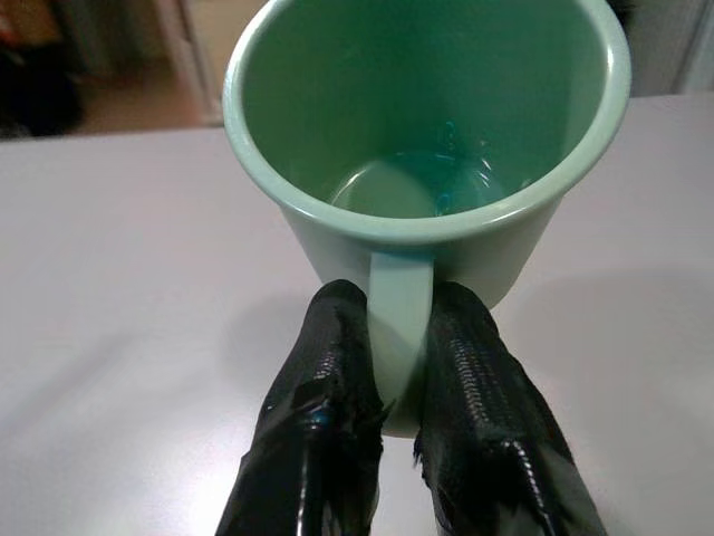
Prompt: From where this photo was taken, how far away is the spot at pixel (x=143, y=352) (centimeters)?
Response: Around 31 centimeters.

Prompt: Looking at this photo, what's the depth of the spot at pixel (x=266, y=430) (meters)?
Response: Maybe 0.06 meters.

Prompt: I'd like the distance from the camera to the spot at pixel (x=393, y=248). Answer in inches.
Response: 3 inches, roughly.

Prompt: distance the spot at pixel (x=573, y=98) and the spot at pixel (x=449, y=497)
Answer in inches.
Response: Around 3 inches, point to point.

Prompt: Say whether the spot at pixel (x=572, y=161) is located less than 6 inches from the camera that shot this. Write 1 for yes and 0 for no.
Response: 1

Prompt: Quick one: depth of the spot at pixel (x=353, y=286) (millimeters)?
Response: Around 87 millimeters.

